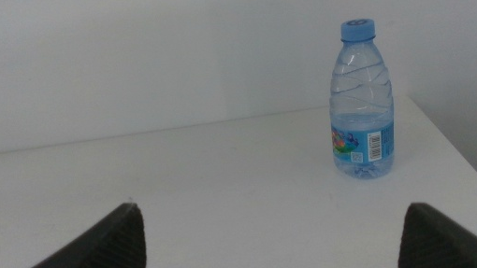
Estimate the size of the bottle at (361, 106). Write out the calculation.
Real span ≈ 16.4 cm
Endpoints: (361, 19), (361, 177)
Span in pixels = 177 - 19 = 158 px
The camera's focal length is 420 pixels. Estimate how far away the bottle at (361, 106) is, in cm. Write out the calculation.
Depth = focal length * real span / span in pixels = 420 * 16.4 / 158 = 43.6 cm
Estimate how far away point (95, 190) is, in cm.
51.0
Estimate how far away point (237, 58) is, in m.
0.610
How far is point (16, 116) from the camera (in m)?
0.654
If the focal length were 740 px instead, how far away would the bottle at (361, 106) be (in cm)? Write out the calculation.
Depth = focal length * real span / span in pixels = 740 * 16.4 / 158 = 76.8 cm
